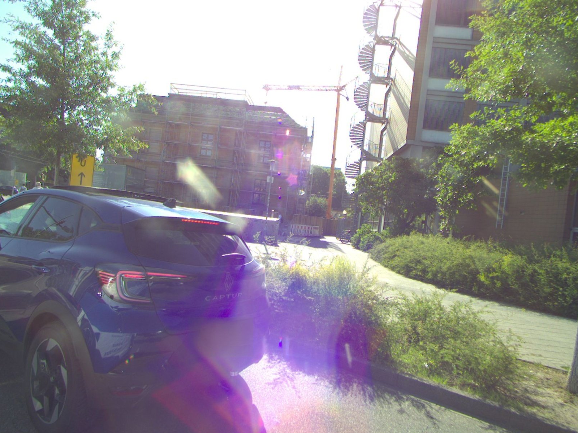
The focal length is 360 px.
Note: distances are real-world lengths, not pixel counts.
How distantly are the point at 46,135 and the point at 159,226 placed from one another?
8.13 m

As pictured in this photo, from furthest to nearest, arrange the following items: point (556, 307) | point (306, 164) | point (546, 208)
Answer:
1. point (306, 164)
2. point (546, 208)
3. point (556, 307)

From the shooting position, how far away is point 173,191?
38.6 meters

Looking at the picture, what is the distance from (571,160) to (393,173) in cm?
2111

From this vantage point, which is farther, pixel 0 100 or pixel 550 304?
pixel 0 100

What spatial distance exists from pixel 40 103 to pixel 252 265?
885cm

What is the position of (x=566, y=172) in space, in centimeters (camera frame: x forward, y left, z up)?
(388, -293, 45)

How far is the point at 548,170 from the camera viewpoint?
4007mm

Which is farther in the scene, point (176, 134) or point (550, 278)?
point (176, 134)

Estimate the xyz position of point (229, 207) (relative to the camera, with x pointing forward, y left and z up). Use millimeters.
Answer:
(34497, 5777, 844)

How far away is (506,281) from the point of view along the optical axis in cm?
927

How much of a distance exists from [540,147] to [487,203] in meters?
20.5

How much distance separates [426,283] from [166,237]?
10.0 m

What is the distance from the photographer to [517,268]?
30.2 ft

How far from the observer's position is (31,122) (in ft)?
27.7

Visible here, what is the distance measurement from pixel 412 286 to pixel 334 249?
11.2 m

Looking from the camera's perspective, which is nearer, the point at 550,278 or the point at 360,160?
the point at 550,278

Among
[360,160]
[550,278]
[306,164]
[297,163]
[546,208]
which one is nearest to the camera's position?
[550,278]

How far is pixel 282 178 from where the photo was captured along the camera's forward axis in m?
38.2

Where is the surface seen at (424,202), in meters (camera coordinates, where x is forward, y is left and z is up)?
(23.46, -8.79, 0.87)

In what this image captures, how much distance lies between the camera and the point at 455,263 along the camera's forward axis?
416 inches

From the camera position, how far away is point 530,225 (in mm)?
18239

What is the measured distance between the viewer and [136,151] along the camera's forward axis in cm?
1019
